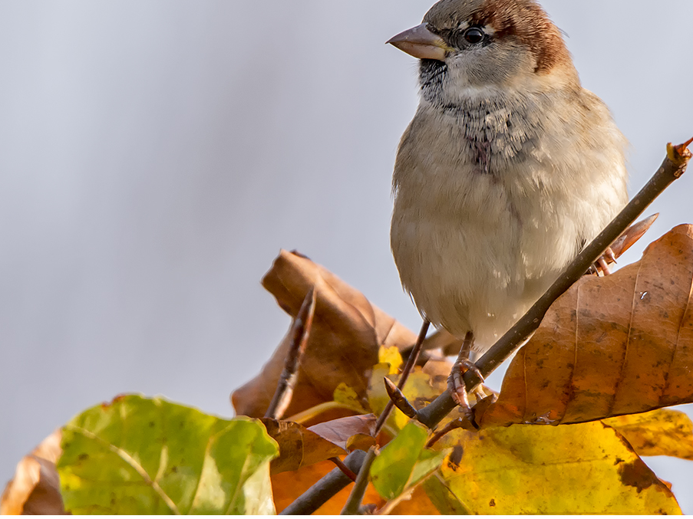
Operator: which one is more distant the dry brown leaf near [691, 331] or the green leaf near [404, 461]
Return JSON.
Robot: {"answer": "dry brown leaf"}
